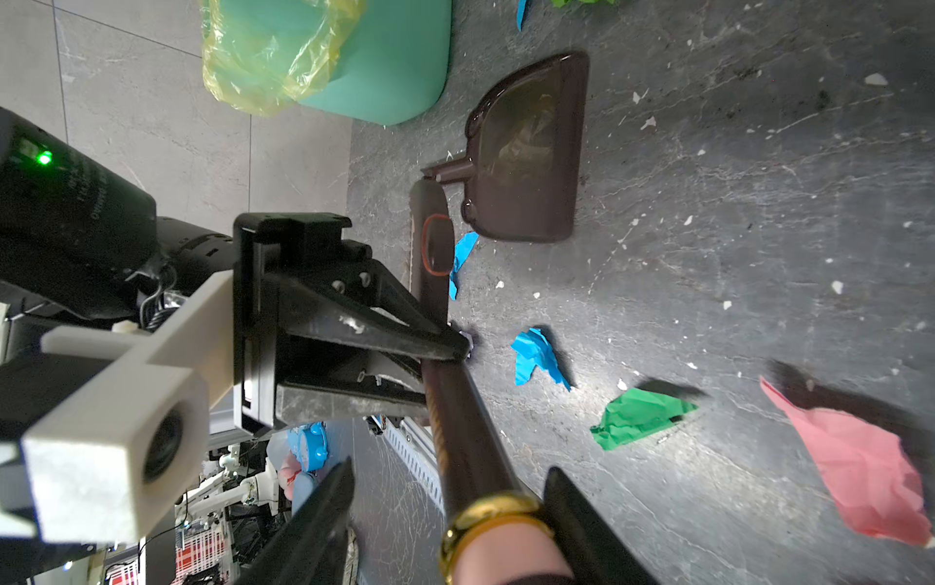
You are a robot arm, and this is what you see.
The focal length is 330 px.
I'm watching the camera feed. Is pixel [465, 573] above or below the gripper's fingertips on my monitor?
In the picture, pixel [465, 573] is below the gripper's fingertips.
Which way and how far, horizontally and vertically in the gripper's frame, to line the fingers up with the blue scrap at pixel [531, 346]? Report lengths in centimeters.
You'd move 8.9 centimeters right and 10.9 centimeters down.
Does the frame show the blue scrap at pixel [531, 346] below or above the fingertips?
In the frame, the blue scrap at pixel [531, 346] is above the fingertips.
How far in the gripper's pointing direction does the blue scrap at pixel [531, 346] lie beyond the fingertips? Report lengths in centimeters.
Approximately 21.3 centimeters.
